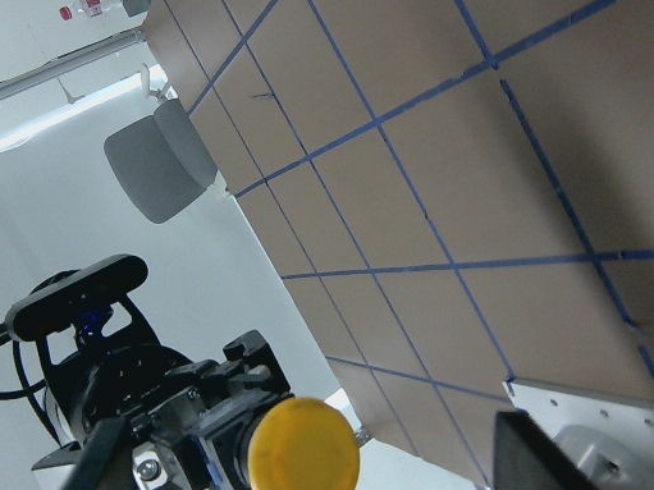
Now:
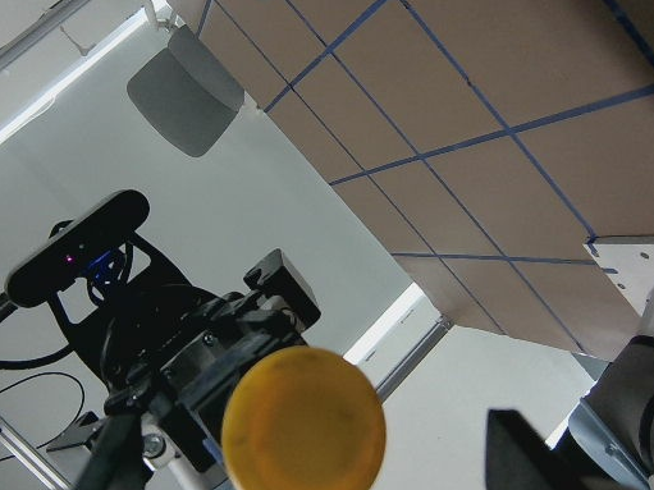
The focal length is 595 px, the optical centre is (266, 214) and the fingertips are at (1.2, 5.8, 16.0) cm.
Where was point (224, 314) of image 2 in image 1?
[214, 374]
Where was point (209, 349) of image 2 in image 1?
[190, 403]
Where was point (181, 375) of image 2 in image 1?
[164, 420]
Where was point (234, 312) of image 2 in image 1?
[225, 373]
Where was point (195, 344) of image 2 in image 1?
[180, 396]
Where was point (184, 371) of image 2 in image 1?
[167, 418]
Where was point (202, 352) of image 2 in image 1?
[185, 404]
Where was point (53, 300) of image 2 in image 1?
[41, 339]
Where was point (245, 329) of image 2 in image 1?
[235, 388]
